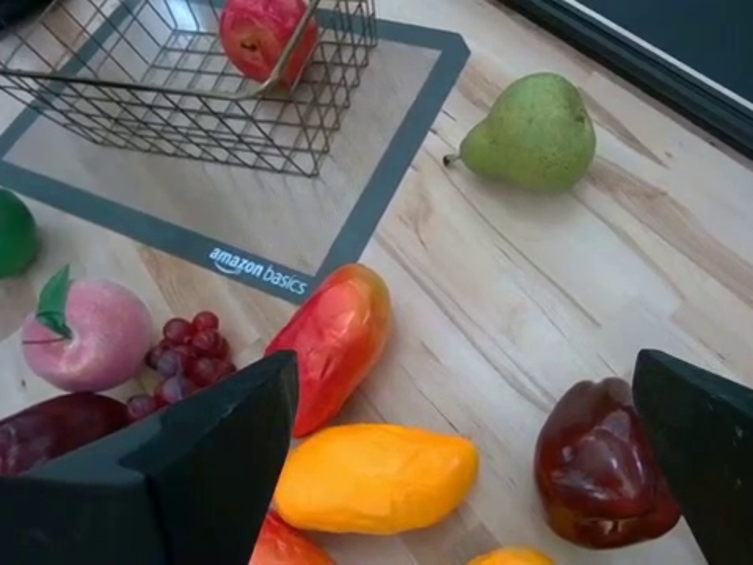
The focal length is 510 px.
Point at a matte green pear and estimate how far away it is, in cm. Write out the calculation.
Location: (529, 148)
Endpoints: (502, 181), (578, 93)
Size in pixels = √((578 − 502)² + (181 − 93)²) = 116 px
Actual size ≈ 7.6 cm
Depth = focal length × actual size / size in pixels = 510 × 7.6 / 116 = 33.4 cm
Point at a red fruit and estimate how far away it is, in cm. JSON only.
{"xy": [256, 52], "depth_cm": 41.0}
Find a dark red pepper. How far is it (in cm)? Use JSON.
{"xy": [612, 509], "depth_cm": 23.4}
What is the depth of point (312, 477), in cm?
27.8
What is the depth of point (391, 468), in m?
0.271
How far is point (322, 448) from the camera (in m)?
0.286
